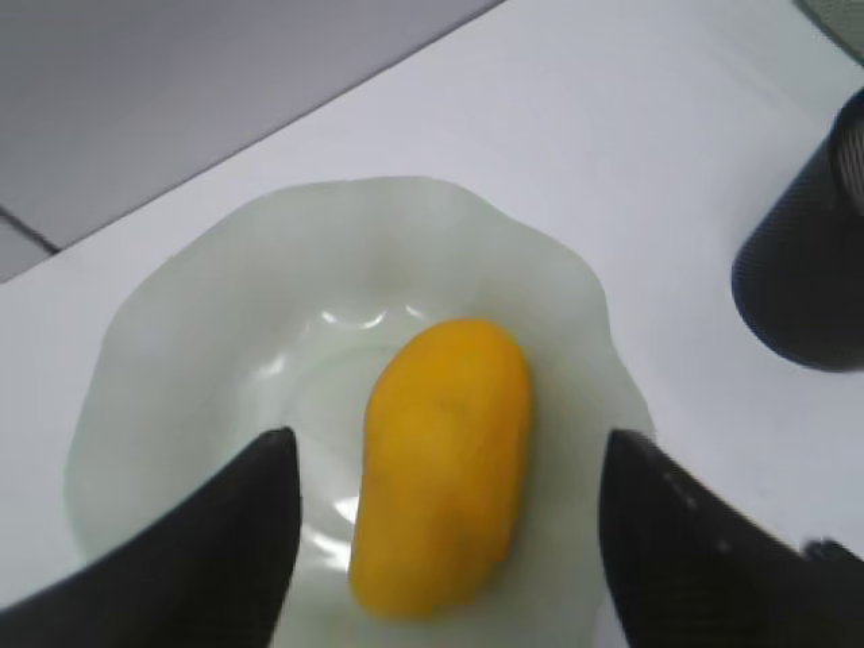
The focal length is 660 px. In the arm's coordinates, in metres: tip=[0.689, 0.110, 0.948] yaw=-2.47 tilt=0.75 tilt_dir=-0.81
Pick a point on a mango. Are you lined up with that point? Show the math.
Mango: pixel (444, 458)
Spot straight below the gripper: (467, 527)
Offset right in the picture ≈ -0.008 m
Offset up in the picture ≈ 0.023 m
Picture right, in the arm's axes = (cos(yaw), sin(yaw)) = (cos(-2.47), sin(-2.47)) = (-0.783, -0.622)
Picture up, in the arm's axes = (-sin(yaw), cos(yaw)) = (0.622, -0.783)
Move = offset right * picture right + offset up * picture up = -0.008 * (-0.783, -0.622) + 0.023 * (0.622, -0.783) = (0.021, -0.013) m
New position = tip + move = (0.689, 0.110) + (0.021, -0.013) = (0.710, 0.097) m
Distance to move = sqrt(0.021^2 + (-0.013)^2) = 0.025 m
Lined up (within 0.02 m)? 0.025 >= 0.02, so no
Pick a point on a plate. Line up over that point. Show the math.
Plate: pixel (203, 309)
Spot straight below the gripper: (467, 527)
Offset right in the picture ≈ -0.111 m
Offset up in the picture ≈ 0.087 m
Picture right, in the arm's axes = (cos(yaw), sin(yaw)) = (cos(-2.47), sin(-2.47)) = (-0.783, -0.622)
Picture up, in the arm's axes = (-sin(yaw), cos(yaw)) = (0.622, -0.783)
Move = offset right * picture right + offset up * picture up = -0.111 * (-0.783, -0.622) + 0.087 * (0.622, -0.783) = (0.141, 0.001) m
New position = tip + move = (0.689, 0.110) + (0.141, 0.001) = (0.830, 0.111) m
Distance to move = sqrt(0.141^2 + 0.001^2) = 0.141 m
Lined up before moving (within 0.02 m)? 0.141 >= 0.02, so no
